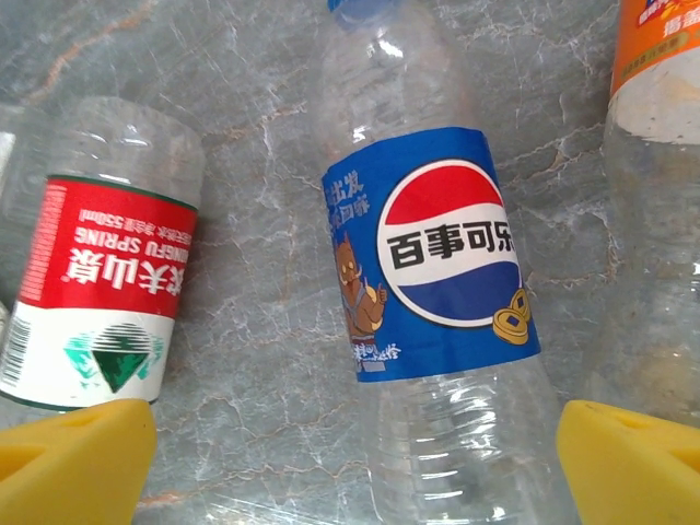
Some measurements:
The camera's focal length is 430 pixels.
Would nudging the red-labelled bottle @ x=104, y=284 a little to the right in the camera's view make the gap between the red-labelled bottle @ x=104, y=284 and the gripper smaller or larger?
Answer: Smaller
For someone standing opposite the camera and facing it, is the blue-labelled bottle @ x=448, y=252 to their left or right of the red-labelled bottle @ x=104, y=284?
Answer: Left
